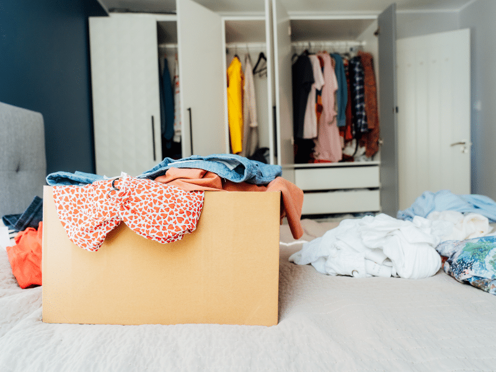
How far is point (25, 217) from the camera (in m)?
1.109
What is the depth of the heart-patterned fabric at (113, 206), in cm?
64.7
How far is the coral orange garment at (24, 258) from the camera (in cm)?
89.0
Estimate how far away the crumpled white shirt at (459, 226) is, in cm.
110.0
